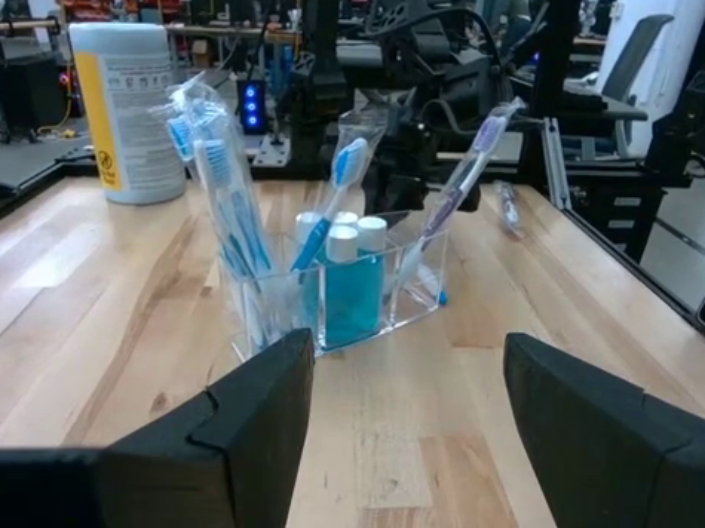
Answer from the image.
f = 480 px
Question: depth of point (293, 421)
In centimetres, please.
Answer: I'd say 8.8 cm.

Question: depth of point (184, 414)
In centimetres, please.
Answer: I'd say 6.9 cm.

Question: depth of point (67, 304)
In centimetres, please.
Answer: I'd say 44.0 cm.

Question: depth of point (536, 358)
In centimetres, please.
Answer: I'd say 9.0 cm.

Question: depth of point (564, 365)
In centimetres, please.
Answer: I'd say 8.5 cm.

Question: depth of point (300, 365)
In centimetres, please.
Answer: I'd say 9.1 cm.

